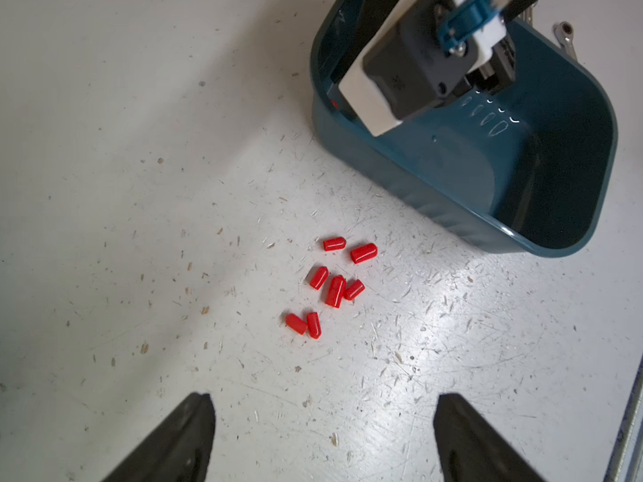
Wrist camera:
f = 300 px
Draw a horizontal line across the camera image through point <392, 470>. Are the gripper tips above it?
Yes.

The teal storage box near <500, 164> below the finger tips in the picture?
No.

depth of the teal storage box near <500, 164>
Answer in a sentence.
It's roughly 29.2 cm from the lens.

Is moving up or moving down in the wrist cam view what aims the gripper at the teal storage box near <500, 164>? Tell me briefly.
In the picture, up.

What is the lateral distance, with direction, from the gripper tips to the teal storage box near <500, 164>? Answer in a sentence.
It's 17.1 cm right.

